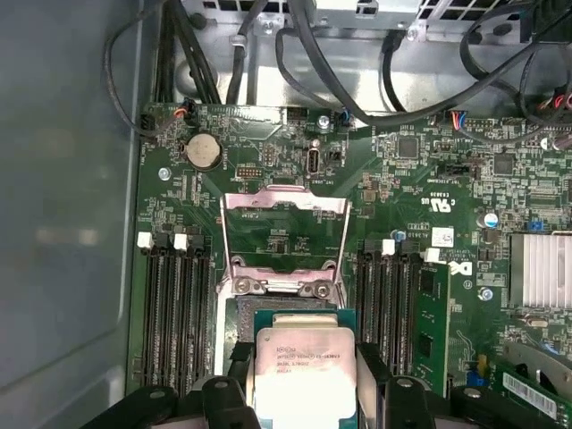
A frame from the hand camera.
Seen from the camera, the cpu cover at [283, 199] lies at a depth of 20.9 centimetres.
In the real scene, the cpu cover at [283, 199] and the spot at [222, 332] are separated by 8.6 centimetres, point to point.
When the spot at [40, 361] and the spot at [559, 347] are compared by camera distance, the farther is the spot at [559, 347].
From the lens, the spot at [444, 239] is about 21.0 centimetres away.
A string stretched from the spot at [559, 347] to the spot at [290, 168] would measure 19.1 centimetres.
Seen from the camera, the spot at [290, 168] lies at a depth of 21.3 centimetres.
The real-world distance between the spot at [498, 252] and the spot at [459, 254] is approximately 2.3 centimetres.
Looking through the camera, the spot at [222, 332] is about 20.7 centimetres away.
